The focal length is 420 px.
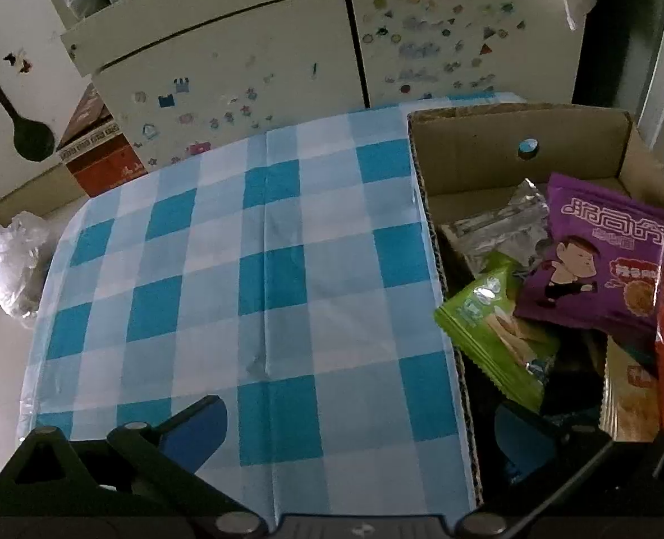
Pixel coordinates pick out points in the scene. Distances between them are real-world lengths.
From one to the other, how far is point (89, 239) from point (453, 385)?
1.319 ft

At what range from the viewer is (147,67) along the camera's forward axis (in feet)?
1.142

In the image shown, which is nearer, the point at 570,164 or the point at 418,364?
the point at 418,364

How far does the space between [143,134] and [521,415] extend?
1.455 ft

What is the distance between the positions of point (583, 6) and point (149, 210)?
508 mm

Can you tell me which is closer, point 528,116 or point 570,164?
point 528,116

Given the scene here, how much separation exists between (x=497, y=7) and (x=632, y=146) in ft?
0.636

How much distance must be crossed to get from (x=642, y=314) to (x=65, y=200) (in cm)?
123.2

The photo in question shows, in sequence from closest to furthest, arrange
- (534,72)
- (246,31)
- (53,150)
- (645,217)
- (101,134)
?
(645,217) → (246,31) → (534,72) → (101,134) → (53,150)

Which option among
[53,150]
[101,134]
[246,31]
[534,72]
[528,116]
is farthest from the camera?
[53,150]

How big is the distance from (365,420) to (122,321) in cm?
23.0

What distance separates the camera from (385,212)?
1.095ft

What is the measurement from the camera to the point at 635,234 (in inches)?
7.80

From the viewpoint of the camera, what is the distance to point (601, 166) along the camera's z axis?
291mm

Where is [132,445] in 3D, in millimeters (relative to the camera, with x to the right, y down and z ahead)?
(-48, 40, 84)

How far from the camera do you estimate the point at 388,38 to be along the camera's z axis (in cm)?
36.2

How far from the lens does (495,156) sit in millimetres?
292

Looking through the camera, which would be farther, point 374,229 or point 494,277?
point 374,229

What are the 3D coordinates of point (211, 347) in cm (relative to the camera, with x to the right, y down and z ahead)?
(-8.9, 5.6, 29.4)

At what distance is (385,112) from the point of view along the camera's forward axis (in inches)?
16.33

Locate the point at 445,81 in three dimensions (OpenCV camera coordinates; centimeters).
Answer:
(11.8, -20.5, 40.7)

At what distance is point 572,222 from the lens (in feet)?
0.693

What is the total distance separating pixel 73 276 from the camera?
1.269 ft
